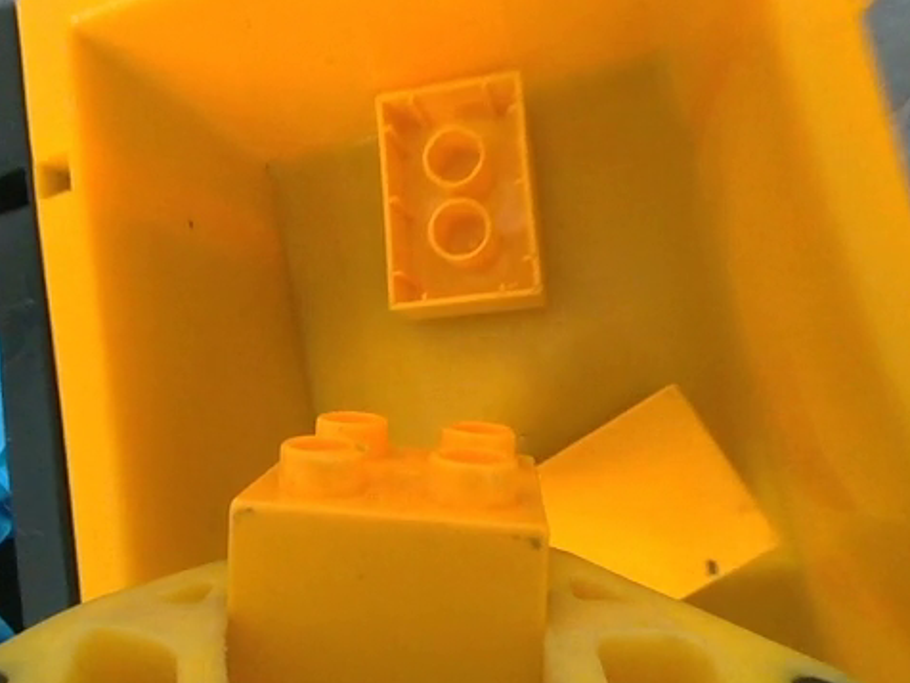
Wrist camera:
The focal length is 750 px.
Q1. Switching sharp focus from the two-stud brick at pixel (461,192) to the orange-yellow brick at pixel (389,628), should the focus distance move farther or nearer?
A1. nearer

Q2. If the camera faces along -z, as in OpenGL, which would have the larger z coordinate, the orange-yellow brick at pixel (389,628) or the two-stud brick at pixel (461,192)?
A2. the orange-yellow brick

